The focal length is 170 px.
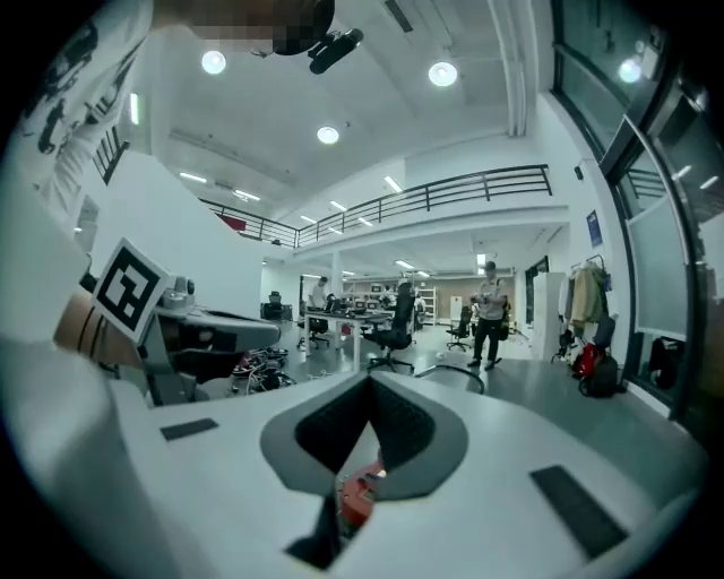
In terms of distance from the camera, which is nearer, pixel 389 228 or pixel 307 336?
pixel 307 336

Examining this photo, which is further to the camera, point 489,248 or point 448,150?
point 489,248

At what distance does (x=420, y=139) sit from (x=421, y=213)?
90.00 inches

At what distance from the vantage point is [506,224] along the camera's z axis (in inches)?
96.97

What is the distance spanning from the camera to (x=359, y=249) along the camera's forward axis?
4.682 m

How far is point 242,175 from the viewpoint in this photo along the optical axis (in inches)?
214.93

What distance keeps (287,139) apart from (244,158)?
6.719ft

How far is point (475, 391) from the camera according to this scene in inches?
60.16

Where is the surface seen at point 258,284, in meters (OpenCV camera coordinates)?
(-2.975, -0.075, 4.127)

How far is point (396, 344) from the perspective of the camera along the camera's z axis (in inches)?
81.57

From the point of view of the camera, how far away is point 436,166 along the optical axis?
11.814 feet

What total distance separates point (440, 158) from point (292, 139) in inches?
176.81

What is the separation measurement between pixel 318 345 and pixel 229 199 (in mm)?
9064

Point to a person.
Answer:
(491, 318)

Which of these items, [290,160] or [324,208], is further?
[324,208]

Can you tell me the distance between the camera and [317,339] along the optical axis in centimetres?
346.1

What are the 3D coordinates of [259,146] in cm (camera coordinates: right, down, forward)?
(-368.3, -475.0, 417.6)

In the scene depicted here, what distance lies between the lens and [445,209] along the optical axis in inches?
123.09
